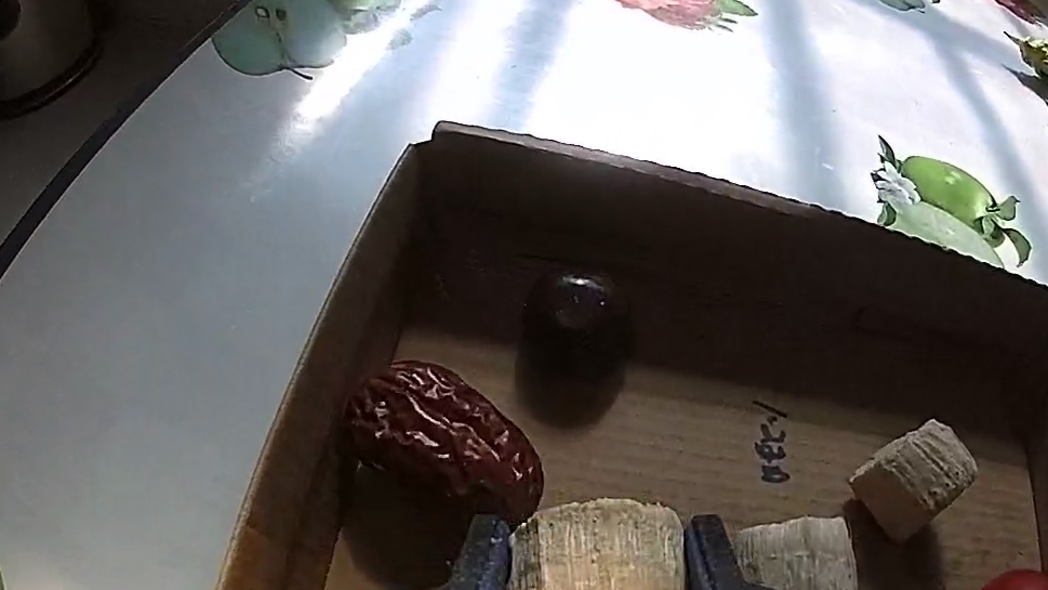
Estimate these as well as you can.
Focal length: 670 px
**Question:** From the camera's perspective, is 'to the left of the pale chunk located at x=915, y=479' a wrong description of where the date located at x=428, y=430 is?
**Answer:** no

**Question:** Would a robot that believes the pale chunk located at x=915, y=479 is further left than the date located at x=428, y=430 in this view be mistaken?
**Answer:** yes

